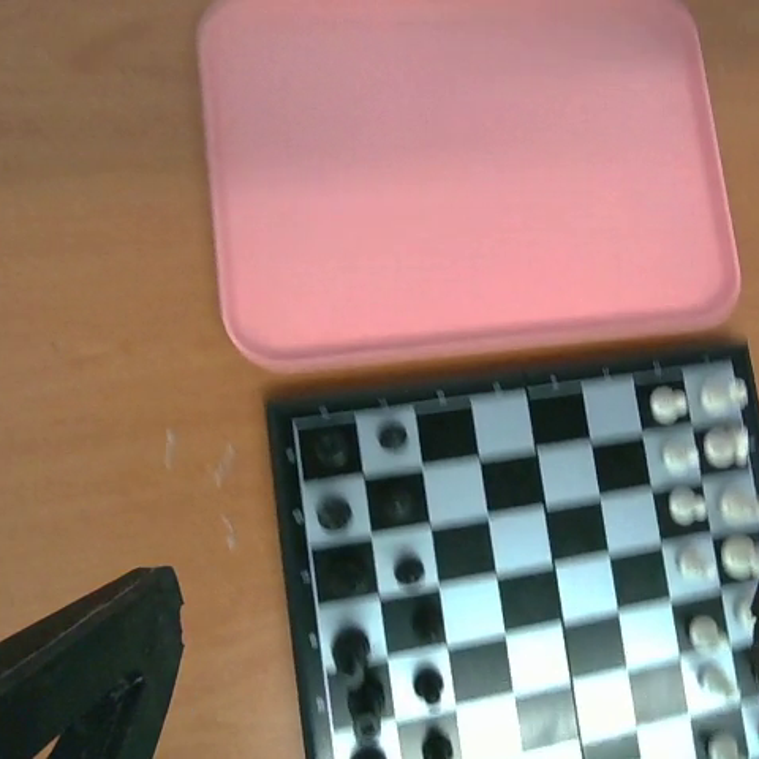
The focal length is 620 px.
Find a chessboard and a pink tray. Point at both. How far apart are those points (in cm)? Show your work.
Chessboard: pixel (527, 552), depth ≈ 33.5 cm
Pink tray: pixel (449, 177), depth ≈ 36.9 cm
Gap across the image ≈ 21.8 cm
Depth gap = 36.9 − 33.5 = 3.4 cm
Distance = √(gap across the image² + depth gap²) = √(21.8² + 3.4²) = 22.1 cm
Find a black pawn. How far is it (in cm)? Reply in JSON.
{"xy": [429, 683], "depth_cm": 31.8}
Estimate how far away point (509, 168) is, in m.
0.375
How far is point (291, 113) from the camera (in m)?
0.358
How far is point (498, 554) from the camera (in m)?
0.333
